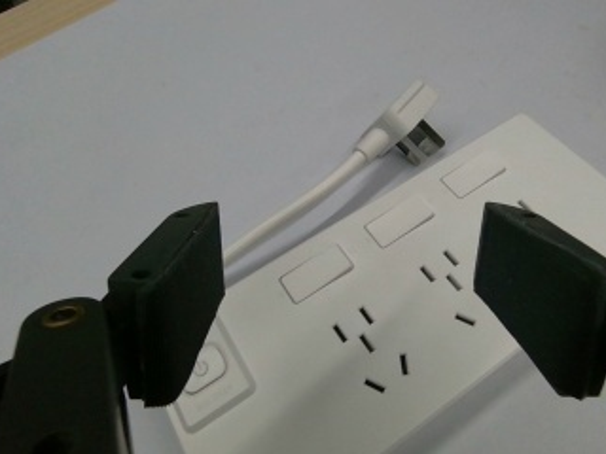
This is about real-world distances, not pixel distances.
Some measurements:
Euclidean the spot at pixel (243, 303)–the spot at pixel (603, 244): 0.153 m
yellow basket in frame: no
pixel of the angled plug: (406, 122)
